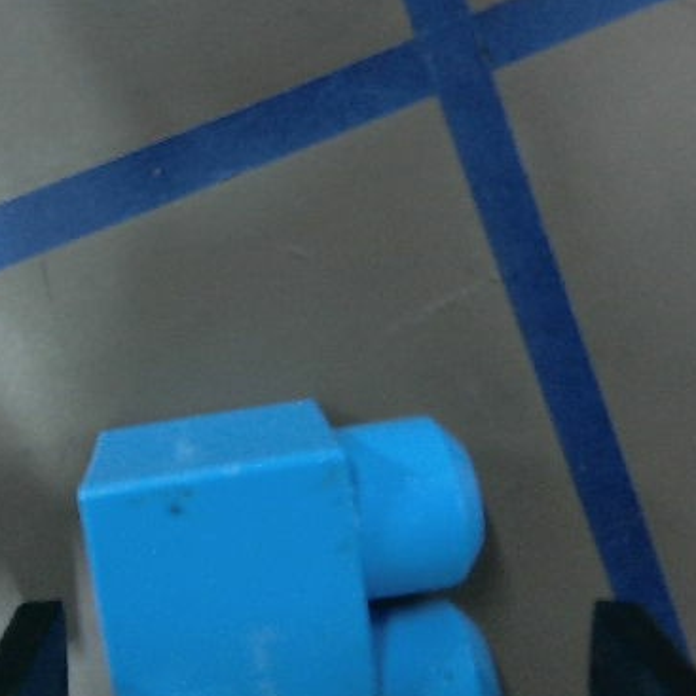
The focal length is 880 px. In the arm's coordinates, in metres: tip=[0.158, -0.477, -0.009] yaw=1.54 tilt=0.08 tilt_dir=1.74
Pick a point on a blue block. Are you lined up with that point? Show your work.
Blue block: at (247, 531)
Going straight down, the gripper lands at: (334, 618)
Gap right in the picture ≈ -0.017 m
Gap up in the picture ≈ 0.029 m
Picture right, in the arm's axes = (cos(yaw), sin(yaw)) = (cos(1.54), sin(1.54)) = (0.031, 1.000)
Picture up, in the arm's axes = (-sin(yaw), cos(yaw)) = (-1.000, 0.031)
Move = gap right × picture right + gap up × picture up = -0.017 × (0.031, 1.000) + 0.029 × (-1.000, 0.031) = (-0.030, -0.016) m
New position = tip + move = (0.158, -0.477) + (-0.030, -0.016) = (0.128, -0.493) m
Distance to move = √((-0.030)² + (-0.016)²) = 0.034 m
Lined up (within 0.02 m)? 0.034 ≥ 0.02, so no
